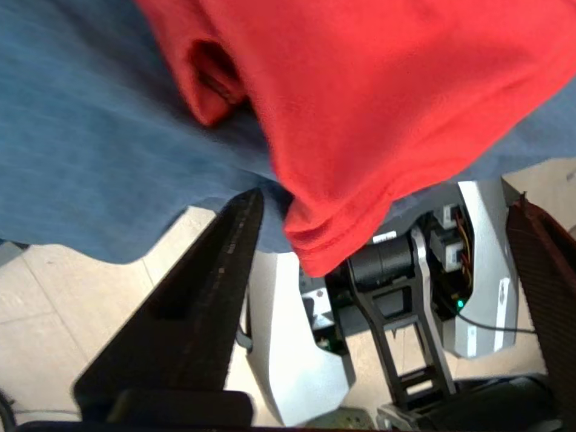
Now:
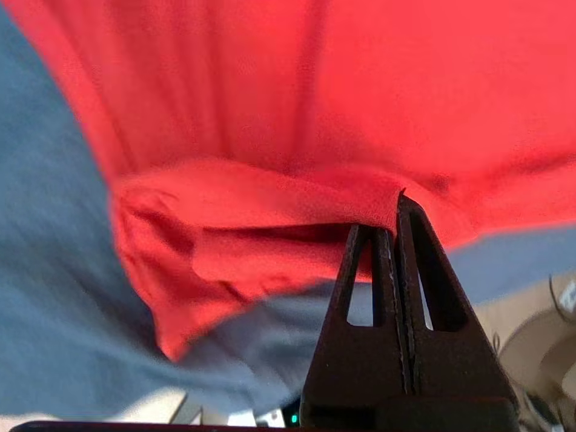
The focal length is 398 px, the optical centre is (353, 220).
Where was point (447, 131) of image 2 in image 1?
out of view
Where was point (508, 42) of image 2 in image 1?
out of view
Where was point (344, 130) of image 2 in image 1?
out of view
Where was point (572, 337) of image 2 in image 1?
out of view
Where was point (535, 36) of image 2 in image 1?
out of view
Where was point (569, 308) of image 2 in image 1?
out of view
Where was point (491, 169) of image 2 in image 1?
out of view
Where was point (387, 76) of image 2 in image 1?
out of view
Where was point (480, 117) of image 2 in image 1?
out of view
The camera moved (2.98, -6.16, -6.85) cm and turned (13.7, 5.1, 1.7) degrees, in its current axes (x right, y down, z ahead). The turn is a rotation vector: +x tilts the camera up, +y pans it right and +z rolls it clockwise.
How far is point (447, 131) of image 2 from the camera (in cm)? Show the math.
In image 1: out of view, so can't triangulate
Depth ≈ 24.0 cm
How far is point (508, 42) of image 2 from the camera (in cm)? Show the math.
In image 1: out of view, so can't triangulate
Depth ≈ 23.3 cm
